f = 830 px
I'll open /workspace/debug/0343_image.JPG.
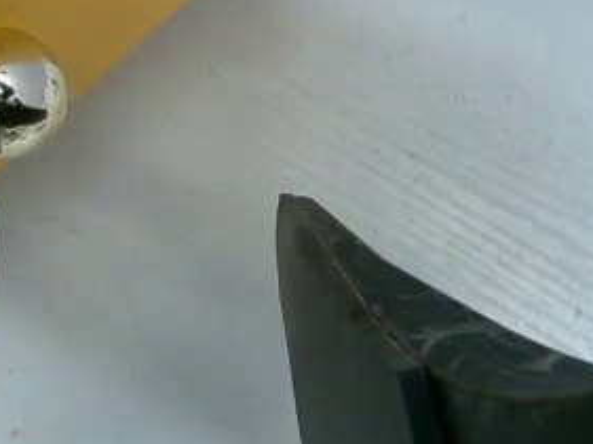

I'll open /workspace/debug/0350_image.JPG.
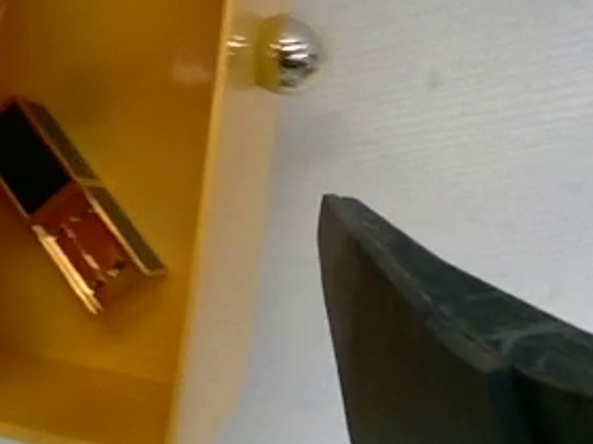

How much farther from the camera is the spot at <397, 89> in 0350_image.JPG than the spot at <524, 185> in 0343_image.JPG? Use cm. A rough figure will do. 10cm.
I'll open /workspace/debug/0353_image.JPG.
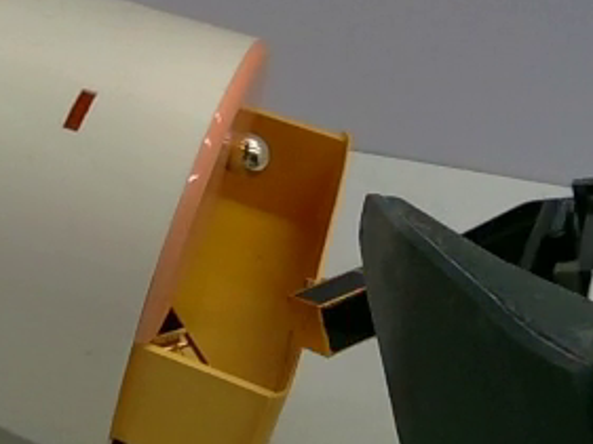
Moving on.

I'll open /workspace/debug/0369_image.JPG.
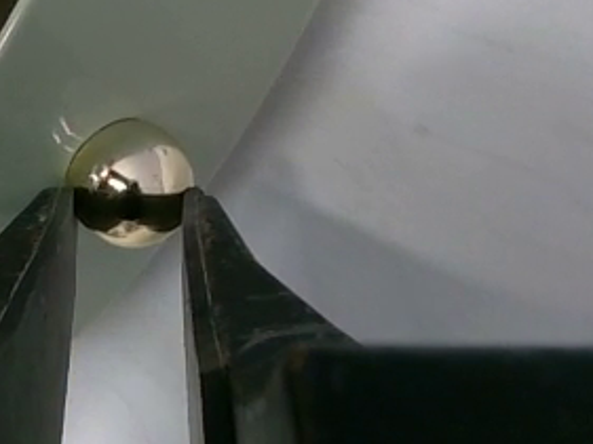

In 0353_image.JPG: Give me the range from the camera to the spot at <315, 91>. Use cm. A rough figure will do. 80cm.
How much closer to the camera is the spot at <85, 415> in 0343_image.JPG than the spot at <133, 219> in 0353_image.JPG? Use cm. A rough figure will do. 6cm.
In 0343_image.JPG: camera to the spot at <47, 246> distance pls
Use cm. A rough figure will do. 28cm.
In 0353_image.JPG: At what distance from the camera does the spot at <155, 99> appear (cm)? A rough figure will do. 35cm.
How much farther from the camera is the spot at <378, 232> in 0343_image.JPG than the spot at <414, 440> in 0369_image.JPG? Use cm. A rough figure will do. 23cm.
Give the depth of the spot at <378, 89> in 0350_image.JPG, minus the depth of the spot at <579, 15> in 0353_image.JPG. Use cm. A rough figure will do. -41cm.
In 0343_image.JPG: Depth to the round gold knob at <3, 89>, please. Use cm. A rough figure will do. 12cm.
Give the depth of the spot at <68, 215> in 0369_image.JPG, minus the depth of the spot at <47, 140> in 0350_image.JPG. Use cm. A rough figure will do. -12cm.
